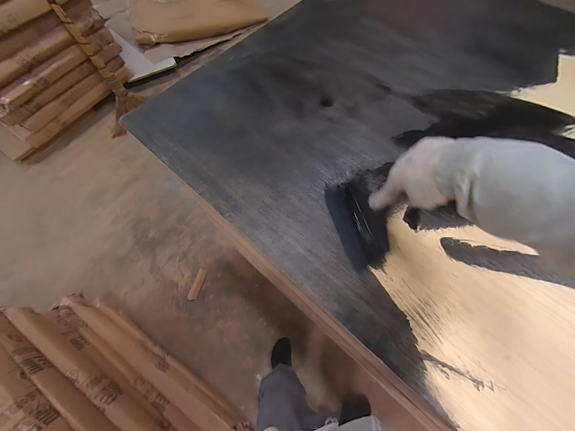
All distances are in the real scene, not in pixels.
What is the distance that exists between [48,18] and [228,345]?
78.16 inches

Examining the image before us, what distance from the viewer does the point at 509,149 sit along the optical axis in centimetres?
27.1

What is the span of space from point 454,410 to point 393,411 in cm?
92.1

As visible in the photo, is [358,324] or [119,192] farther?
[119,192]

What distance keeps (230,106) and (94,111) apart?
1.818 meters

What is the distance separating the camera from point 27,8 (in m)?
1.264

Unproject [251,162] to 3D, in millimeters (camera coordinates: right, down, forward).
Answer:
(-82, -123, 577)

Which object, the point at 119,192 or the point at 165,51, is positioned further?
the point at 165,51

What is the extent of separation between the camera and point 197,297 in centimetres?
134.2

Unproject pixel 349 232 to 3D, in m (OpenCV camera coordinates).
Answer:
(0.122, 0.033, 0.492)

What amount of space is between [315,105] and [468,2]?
59.0 cm

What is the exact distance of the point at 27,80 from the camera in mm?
1388

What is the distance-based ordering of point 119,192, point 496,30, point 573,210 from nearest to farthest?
point 573,210 → point 496,30 → point 119,192

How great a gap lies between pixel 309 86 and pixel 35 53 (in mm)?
1670

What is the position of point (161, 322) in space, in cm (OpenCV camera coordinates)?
(-64.4, 54.7, 127.7)

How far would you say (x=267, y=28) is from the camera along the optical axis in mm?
791

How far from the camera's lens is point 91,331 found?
2.907 feet

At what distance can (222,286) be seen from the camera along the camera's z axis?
4.499 ft

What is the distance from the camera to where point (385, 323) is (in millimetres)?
436

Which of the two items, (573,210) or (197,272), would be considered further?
(197,272)

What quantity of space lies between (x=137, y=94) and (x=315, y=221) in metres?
1.918

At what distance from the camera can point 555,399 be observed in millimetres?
389

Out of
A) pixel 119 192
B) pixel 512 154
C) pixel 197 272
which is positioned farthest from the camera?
pixel 119 192
